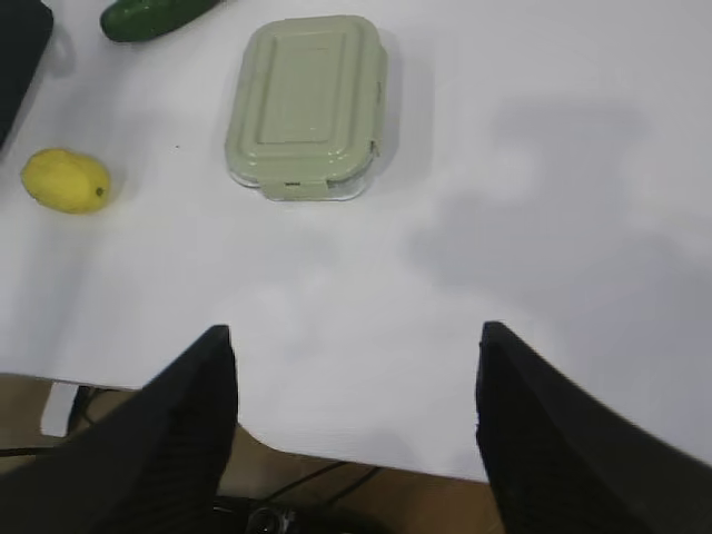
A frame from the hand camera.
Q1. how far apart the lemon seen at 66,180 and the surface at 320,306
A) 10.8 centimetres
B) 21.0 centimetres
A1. B) 21.0 centimetres

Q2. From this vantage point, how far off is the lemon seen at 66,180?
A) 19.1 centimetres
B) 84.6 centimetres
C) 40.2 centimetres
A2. C) 40.2 centimetres

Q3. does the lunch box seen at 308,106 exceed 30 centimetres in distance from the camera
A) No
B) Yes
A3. B) Yes

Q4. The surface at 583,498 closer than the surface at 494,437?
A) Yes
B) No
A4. A) Yes

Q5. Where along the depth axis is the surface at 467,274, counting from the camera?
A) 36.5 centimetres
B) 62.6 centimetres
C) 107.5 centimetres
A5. A) 36.5 centimetres

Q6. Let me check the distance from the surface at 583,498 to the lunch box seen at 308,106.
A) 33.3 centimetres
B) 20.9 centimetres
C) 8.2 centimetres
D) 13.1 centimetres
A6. A) 33.3 centimetres

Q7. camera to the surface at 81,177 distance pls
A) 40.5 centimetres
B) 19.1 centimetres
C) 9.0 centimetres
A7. A) 40.5 centimetres

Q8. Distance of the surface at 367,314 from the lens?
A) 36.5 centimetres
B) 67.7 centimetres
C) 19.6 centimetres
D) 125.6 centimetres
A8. A) 36.5 centimetres

